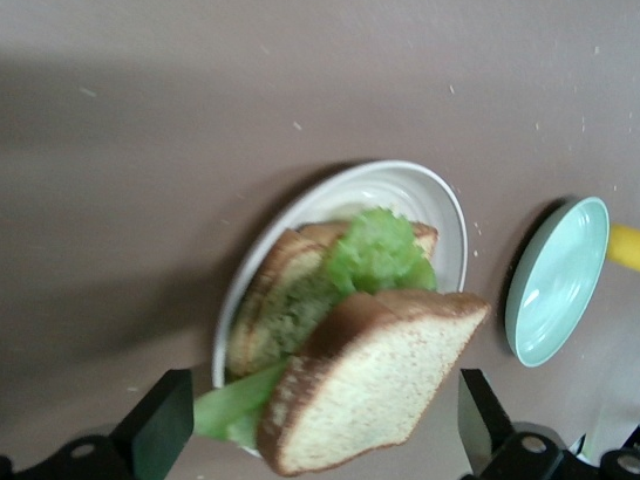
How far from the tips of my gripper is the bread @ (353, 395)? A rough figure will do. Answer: 3in
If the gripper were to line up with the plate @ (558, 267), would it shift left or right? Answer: right
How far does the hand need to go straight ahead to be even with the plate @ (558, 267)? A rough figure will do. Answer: 14in
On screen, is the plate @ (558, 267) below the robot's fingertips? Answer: no
